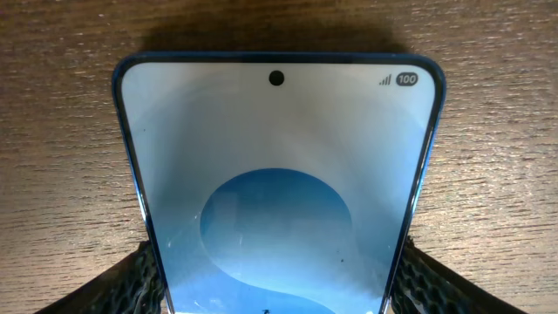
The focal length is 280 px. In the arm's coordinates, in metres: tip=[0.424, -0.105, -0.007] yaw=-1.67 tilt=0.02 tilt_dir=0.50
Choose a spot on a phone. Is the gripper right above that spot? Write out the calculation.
Phone: at (277, 139)
Going straight down, the gripper lands at: (276, 257)
Offset right in the image ≈ -0.001 m
Offset up in the image ≈ 0.048 m
Image right, in the arm's axes = (cos(yaw), sin(yaw)) = (cos(-1.67), sin(-1.67)) = (-0.099, -0.995)
Image up, in the arm's axes = (-sin(yaw), cos(yaw)) = (0.995, -0.099)
Move = offset right * image right + offset up * image up = -0.001 * (-0.099, -0.995) + 0.048 * (0.995, -0.099) = (0.048, -0.004) m
Goal = tip + move = (0.424, -0.105) + (0.048, -0.004) = (0.472, -0.109) m
Length of the move = sqrt(0.048^2 + (-0.004)^2) = 0.048 m
Lined up (within 0.02 m)? 0.048 >= 0.02, so no
